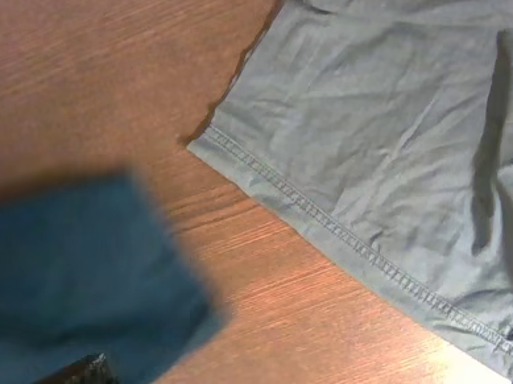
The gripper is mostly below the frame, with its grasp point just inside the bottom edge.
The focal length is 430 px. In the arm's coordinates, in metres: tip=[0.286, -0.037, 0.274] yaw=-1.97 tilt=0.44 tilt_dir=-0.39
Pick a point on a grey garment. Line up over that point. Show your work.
Grey garment: pixel (479, 131)
Going straight down, the gripper lands at: (316, 266)
Offset right in the image ≈ 0.137 m
Offset up in the image ≈ 0.115 m
Image right, in the arm's axes = (cos(yaw), sin(yaw)) = (cos(-1.97), sin(-1.97)) = (-0.389, -0.921)
Image up, in the arm's axes = (-sin(yaw), cos(yaw)) = (0.921, -0.389)
Move = offset right × image right + offset up × image up = 0.137 × (-0.389, -0.921) + 0.115 × (0.921, -0.389) = (0.053, -0.171) m
New position = tip + move = (0.286, -0.037) + (0.053, -0.171) = (0.339, -0.208) m
Distance to move = √(0.053² + (-0.171)²) = 0.179 m
Already lined up (within 0.02 m)? 0.179 ≥ 0.02, so no
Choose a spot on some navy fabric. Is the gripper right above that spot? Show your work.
Navy fabric: pixel (45, 281)
Going straight down, the gripper lands at: (316, 266)
Offset right in the image ≈ -0.241 m
Offset up in the image ≈ -0.015 m
Image right, in the arm's axes = (cos(yaw), sin(yaw)) = (cos(-1.97), sin(-1.97)) = (-0.389, -0.921)
Image up, in the arm's axes = (-sin(yaw), cos(yaw)) = (0.921, -0.389)
Move = offset right × image right + offset up × image up = -0.241 × (-0.389, -0.921) + (-0.015) × (0.921, -0.389) = (0.080, 0.228) m
New position = tip + move = (0.286, -0.037) + (0.080, 0.228) = (0.366, 0.191) m
Distance to move = √(0.080² + 0.228²) = 0.242 m
Lined up (within 0.02 m)? 0.242 ≥ 0.02, so no
